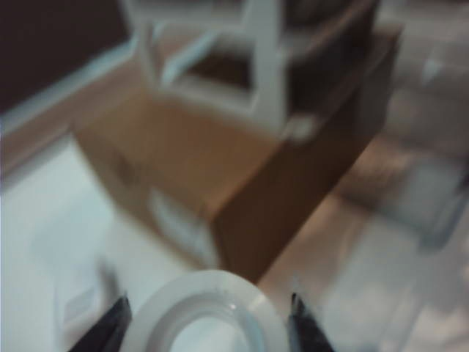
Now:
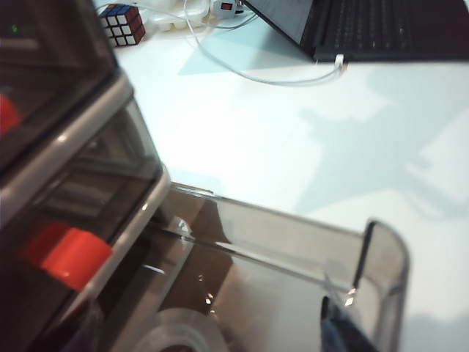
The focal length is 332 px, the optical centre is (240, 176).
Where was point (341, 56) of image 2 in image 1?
out of view
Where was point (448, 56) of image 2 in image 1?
out of view
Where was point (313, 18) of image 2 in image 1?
out of view
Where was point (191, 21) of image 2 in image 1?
out of view
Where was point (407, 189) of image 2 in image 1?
out of view
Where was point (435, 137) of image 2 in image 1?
out of view
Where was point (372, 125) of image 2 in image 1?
out of view
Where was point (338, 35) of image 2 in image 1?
out of view
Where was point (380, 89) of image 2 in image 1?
out of view
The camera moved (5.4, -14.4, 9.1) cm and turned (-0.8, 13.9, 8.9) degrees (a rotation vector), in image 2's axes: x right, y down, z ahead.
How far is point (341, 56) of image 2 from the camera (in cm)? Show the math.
In image 1: out of view, so can't triangulate
Depth ≈ 48.3 cm
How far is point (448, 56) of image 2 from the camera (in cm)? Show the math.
In image 1: out of view, so can't triangulate
Depth ≈ 45.0 cm
